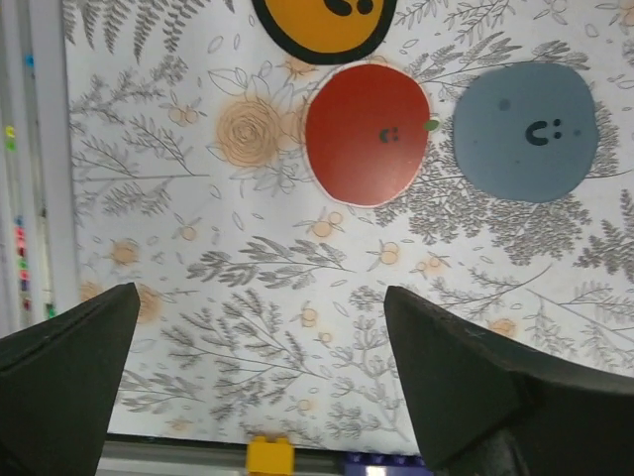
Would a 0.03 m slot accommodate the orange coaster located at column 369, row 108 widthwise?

no

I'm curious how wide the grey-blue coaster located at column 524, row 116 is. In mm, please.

Edge to edge, the grey-blue coaster located at column 524, row 116 spans 86 mm.

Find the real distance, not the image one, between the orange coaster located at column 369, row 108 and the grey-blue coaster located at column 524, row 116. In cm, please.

Between the orange coaster located at column 369, row 108 and the grey-blue coaster located at column 524, row 116, the distance is 9.3 cm.

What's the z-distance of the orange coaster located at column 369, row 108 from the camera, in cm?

The z-distance from the camera to the orange coaster located at column 369, row 108 is 26.2 cm.

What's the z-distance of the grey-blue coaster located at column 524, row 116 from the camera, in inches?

Relative to the camera, the grey-blue coaster located at column 524, row 116 sits at a depth of 10.1 in.

